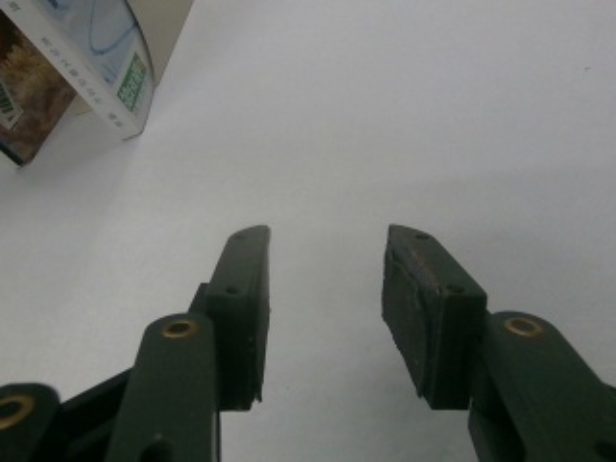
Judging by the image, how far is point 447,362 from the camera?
75 mm

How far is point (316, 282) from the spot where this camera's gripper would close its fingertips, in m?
0.044

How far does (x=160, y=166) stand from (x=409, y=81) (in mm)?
139

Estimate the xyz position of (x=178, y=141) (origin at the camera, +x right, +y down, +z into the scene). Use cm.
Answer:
(-7.5, -5.2, 24.0)

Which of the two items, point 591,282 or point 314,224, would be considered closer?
point 591,282

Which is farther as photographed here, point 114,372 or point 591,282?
point 114,372

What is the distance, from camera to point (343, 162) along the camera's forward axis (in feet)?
0.603

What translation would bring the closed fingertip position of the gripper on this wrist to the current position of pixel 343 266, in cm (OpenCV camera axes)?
(0.9, 0.6, 4.2)

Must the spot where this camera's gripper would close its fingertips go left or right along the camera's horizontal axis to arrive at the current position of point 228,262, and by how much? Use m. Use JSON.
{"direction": "left", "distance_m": 0.020}

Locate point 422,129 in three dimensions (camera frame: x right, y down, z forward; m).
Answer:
(0.048, -0.043, 0.178)

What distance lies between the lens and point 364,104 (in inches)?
7.89

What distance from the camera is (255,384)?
76 mm

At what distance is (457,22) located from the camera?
0.210 meters

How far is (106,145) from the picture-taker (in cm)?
26.9

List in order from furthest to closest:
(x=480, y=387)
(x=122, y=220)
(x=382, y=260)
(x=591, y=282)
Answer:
(x=122, y=220), (x=382, y=260), (x=591, y=282), (x=480, y=387)

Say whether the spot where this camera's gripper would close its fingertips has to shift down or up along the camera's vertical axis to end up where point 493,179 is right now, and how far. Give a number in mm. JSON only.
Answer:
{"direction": "up", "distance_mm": 25}

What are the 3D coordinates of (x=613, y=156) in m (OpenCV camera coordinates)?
(0.101, -0.025, 0.142)

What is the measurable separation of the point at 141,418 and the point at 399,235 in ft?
0.212

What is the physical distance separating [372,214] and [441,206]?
2.5 cm

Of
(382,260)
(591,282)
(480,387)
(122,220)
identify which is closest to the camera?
(480,387)

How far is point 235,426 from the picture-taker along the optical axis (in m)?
0.135

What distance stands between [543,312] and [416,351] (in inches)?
2.43

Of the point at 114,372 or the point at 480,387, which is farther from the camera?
the point at 114,372

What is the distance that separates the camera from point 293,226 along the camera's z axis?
6.84 inches

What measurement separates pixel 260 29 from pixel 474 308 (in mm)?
264

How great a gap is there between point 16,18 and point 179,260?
14.6 cm

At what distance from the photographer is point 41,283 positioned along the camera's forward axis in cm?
21.2
